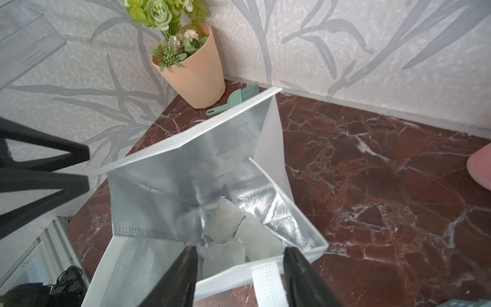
* **the white handle strap relative to gripper:** Right by 2 cm / down by 5 cm / forward by 1 cm.
* **hand lateral shift for the ice pack:** Left by 3 cm.
* **distance from camera to the ice pack:** 38 cm.
